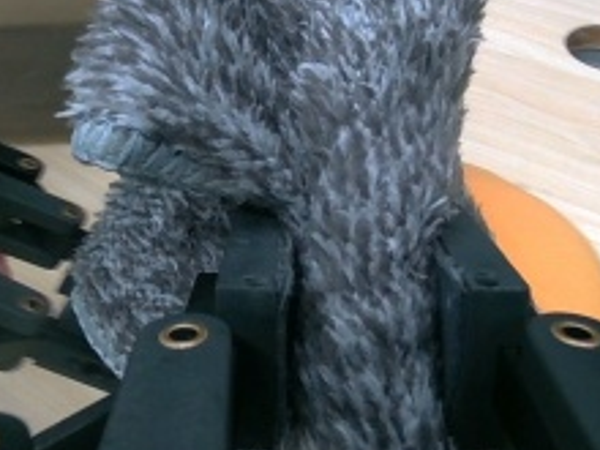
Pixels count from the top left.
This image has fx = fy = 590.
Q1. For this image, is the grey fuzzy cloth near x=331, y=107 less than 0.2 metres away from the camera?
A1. Yes

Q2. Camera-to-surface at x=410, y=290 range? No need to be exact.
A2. Around 0.08 metres

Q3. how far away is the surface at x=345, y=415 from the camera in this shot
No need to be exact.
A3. Around 0.08 metres

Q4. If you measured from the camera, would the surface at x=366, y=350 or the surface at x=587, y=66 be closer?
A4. The surface at x=366, y=350

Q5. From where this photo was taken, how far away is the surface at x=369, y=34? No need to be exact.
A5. Around 0.09 metres

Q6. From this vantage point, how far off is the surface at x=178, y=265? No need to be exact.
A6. Around 0.10 metres

